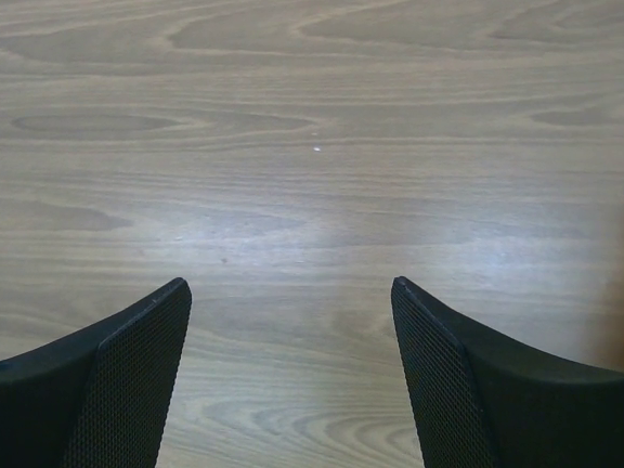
Guess how far the surface at (613,416) is from the lens. Measure in cm.
The z-distance from the camera to the surface at (613,416) is 4.7 cm.

Could you estimate how far the surface at (495,338) is from the camera (cm)?
The camera sees the surface at (495,338) at a depth of 9.2 cm.

Which is more close to camera, the surface at (479,354) or the surface at (210,108)?
When the surface at (479,354) and the surface at (210,108) are compared by distance to the camera, the closer is the surface at (479,354).

How far does the camera sit from the surface at (338,268) (cm)?
The camera sees the surface at (338,268) at a depth of 28.8 cm.

How far is the surface at (338,268) from the surface at (479,354) (cm)?
A string stretched from the surface at (338,268) to the surface at (479,354) would measure 20.6 cm.

Where along the depth axis is the surface at (323,377), counting from the camera (cm)?
In this image, the depth of the surface at (323,377) is roughly 28.2 cm.

